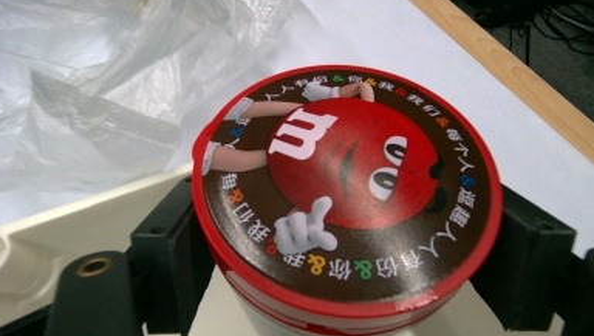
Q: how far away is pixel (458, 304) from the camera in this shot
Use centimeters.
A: 17.3
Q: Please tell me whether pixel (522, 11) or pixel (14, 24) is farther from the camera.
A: pixel (522, 11)
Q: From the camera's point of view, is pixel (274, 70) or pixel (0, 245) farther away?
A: pixel (274, 70)
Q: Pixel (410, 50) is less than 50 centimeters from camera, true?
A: yep
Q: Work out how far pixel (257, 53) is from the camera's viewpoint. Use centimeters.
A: 27.7
